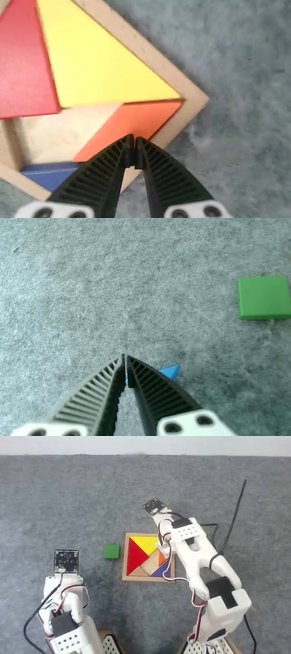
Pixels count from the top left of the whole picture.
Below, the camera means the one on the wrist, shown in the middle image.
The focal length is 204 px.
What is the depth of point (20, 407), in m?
0.200
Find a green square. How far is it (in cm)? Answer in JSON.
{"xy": [263, 302], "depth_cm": 15.8}
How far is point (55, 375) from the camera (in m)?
0.202
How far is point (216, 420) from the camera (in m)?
0.073
